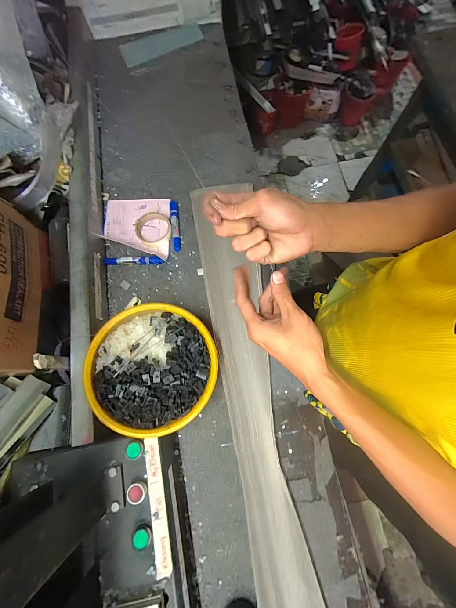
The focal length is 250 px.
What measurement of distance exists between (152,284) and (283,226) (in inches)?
15.49

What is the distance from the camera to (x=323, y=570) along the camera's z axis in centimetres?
42.3

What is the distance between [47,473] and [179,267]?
0.446 m

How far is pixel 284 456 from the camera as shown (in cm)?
48.3

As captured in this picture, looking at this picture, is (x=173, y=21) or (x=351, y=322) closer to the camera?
(x=351, y=322)

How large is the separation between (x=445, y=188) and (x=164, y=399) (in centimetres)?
53.5

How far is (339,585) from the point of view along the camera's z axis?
0.418 m

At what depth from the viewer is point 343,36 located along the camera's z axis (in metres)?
1.531

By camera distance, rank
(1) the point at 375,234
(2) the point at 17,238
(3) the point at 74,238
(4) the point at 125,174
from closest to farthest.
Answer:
(1) the point at 375,234 < (2) the point at 17,238 < (3) the point at 74,238 < (4) the point at 125,174

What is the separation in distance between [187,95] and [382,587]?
82.35 inches

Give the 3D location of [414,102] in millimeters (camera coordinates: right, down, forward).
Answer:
(553, -599, 733)

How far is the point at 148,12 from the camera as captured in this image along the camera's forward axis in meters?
0.707

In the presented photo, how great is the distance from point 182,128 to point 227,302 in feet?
1.687

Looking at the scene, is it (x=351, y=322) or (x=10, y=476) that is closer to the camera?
(x=351, y=322)

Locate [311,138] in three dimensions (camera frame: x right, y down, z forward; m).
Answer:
(0.631, -1.247, 1.857)

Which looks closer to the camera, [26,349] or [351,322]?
[351,322]

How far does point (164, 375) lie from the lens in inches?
18.22

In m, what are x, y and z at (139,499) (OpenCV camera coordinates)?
(-0.138, 0.304, 0.383)

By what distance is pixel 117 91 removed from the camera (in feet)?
2.313

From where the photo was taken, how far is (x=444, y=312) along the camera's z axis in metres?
0.211

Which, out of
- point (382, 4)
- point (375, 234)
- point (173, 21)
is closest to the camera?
point (375, 234)

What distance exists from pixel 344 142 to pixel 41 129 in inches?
80.30

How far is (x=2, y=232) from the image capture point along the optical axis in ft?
1.367
